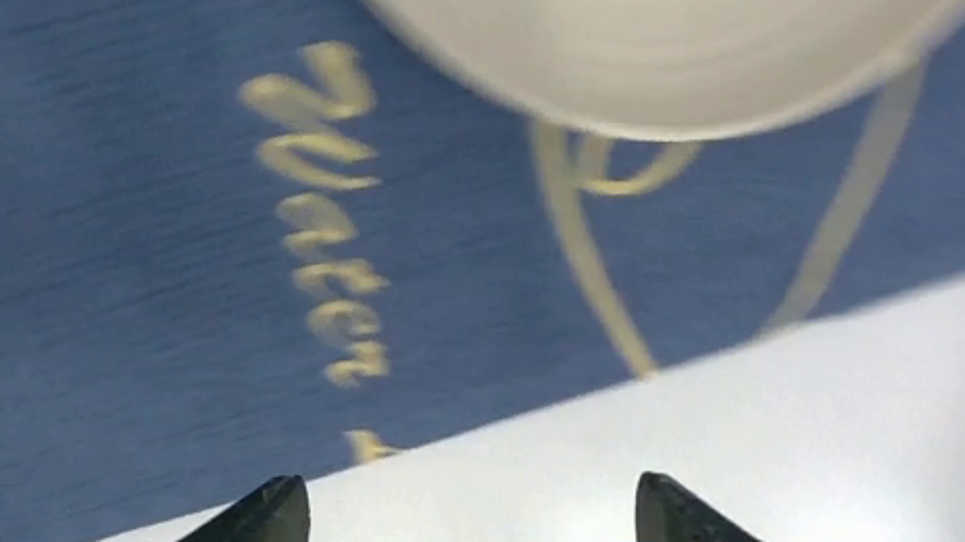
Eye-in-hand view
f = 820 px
Q1. To move the blue cloth at (99, 124) away from the middle of the image, do I slide it left or right?
A1. Left.

Q2. If the arm reached for the image centre instead of the blue cloth at (99, 124), which way would it be off from the blue cloth at (99, 124), left or right?
A2. Right.

